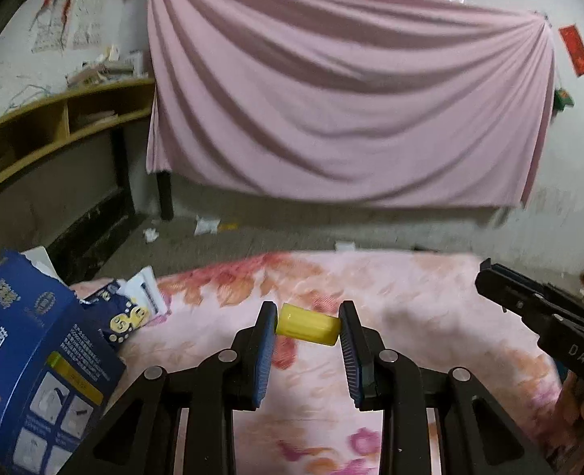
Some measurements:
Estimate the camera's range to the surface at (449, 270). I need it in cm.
24.4 cm
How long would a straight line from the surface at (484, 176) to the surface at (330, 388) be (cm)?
113.6 cm
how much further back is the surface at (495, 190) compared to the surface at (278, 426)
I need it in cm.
74.6 cm
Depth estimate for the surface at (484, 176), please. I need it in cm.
83.2 cm
